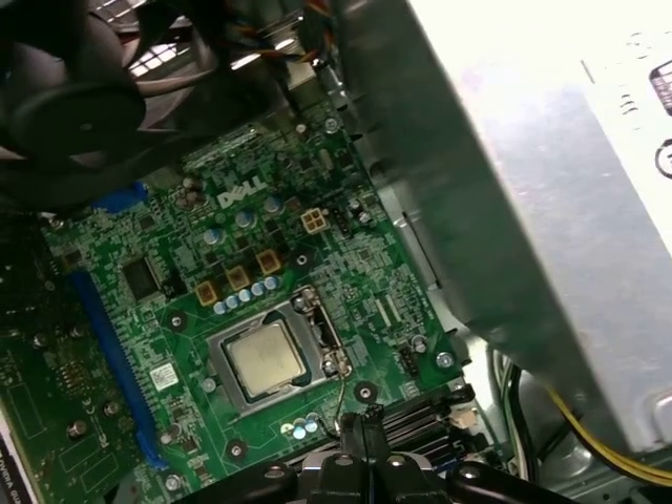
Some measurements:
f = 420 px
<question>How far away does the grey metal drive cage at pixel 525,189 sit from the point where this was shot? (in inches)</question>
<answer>2.7</answer>
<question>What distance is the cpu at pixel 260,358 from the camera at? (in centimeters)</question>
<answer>20.9</answer>
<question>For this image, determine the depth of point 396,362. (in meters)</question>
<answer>0.210</answer>
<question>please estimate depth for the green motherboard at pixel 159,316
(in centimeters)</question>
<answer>22.1</answer>
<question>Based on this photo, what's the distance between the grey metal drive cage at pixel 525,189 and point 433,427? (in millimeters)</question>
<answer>164</answer>
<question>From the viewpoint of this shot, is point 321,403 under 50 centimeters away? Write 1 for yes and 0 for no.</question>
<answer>1</answer>
